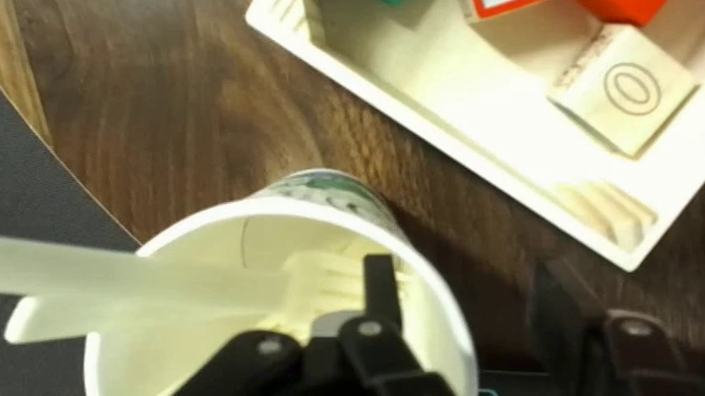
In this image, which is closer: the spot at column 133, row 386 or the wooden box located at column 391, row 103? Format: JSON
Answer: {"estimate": "spot at column 133, row 386"}
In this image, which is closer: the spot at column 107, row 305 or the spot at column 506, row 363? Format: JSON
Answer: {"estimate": "spot at column 107, row 305"}
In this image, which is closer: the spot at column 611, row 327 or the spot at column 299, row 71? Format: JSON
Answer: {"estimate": "spot at column 611, row 327"}
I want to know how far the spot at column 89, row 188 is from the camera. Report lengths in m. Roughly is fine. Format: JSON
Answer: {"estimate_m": 0.26}
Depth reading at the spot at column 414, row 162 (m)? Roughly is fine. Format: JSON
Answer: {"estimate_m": 0.25}
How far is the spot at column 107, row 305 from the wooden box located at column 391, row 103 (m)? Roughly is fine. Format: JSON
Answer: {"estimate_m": 0.09}
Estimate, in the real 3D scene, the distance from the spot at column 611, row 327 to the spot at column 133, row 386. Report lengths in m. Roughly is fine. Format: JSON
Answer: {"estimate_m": 0.11}
